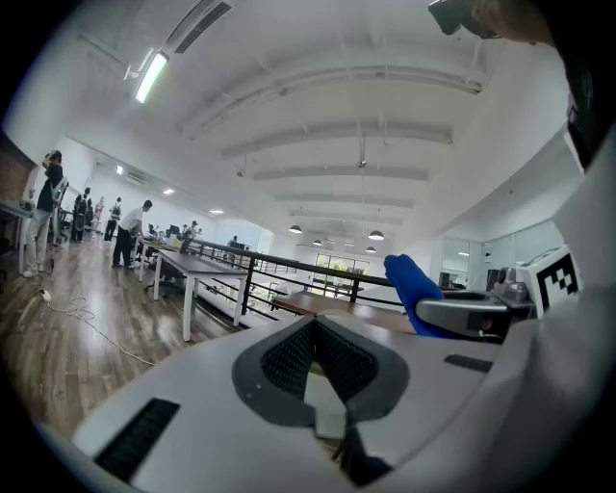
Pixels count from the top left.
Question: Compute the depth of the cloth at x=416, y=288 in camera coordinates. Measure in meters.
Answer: 0.142 meters

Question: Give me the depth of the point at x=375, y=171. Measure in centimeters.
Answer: 335.2 centimeters

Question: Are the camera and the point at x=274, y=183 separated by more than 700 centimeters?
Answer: No

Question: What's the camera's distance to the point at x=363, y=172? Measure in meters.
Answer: 3.466 meters

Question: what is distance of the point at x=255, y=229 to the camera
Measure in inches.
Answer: 222.9 inches

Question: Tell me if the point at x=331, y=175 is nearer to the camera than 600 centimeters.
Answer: Yes

